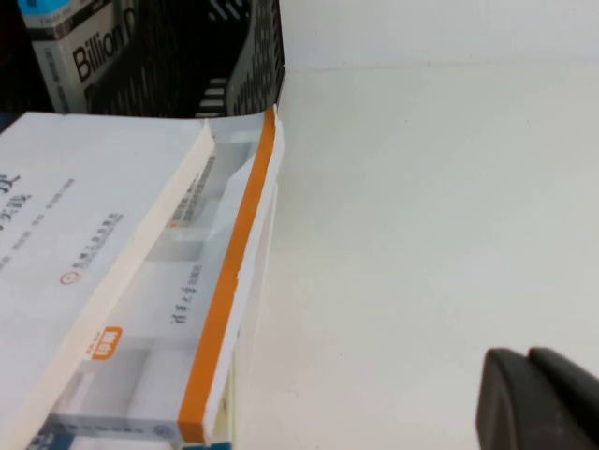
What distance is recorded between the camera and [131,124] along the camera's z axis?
28.8cm

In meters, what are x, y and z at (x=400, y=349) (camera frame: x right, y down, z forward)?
(0.057, 0.061, 0.313)

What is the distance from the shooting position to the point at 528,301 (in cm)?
33.1

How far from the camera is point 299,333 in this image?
0.33 meters

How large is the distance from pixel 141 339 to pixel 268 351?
0.409 feet

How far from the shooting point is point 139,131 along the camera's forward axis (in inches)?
11.11

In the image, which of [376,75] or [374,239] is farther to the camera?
[376,75]

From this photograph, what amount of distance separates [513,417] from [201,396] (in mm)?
115

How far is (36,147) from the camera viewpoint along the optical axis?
0.911ft

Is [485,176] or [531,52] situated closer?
[485,176]

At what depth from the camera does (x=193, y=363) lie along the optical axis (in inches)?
7.56

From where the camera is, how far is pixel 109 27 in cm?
41.5

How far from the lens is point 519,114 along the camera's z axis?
0.47 meters

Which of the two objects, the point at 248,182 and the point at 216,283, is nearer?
the point at 216,283

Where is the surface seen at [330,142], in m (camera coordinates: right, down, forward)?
(0.027, -0.077, 0.462)

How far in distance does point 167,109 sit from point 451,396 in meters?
0.29

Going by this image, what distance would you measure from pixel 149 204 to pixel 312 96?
0.31 metres

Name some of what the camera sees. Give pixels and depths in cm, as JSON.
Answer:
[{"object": "orange-edged book", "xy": [228, 280], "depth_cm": 21.9}]
